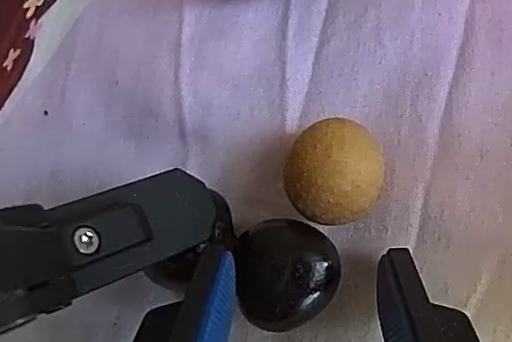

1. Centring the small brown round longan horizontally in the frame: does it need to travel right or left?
left
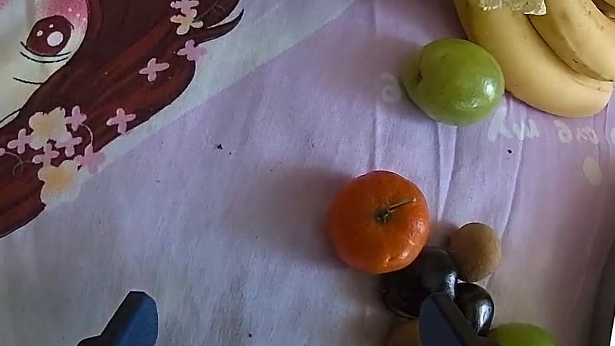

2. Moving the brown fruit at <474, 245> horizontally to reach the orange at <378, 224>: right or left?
left
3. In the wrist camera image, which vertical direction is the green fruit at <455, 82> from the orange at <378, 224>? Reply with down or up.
up
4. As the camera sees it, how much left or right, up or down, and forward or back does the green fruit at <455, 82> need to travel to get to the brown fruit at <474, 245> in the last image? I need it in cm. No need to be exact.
1 right, 7 down, 0 forward
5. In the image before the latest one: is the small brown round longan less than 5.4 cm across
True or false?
True.
